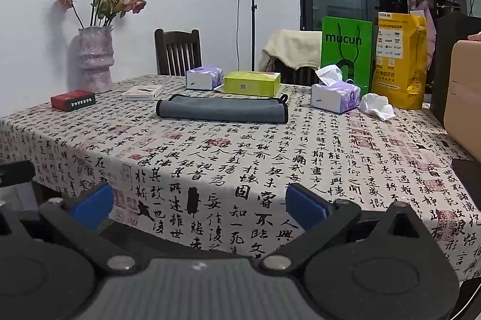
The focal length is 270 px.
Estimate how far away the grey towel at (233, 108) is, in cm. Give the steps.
Actual span ≈ 29.2 cm
Opposite edges: (156, 108), (287, 108)
Span in pixels = 287 − 156 = 131 px
Distance = focal length × actual span / span in pixels = 270 × 29.2 / 131 = 60.2 cm
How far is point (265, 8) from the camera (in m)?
2.039
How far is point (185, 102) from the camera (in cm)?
66.2
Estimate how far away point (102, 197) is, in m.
0.115
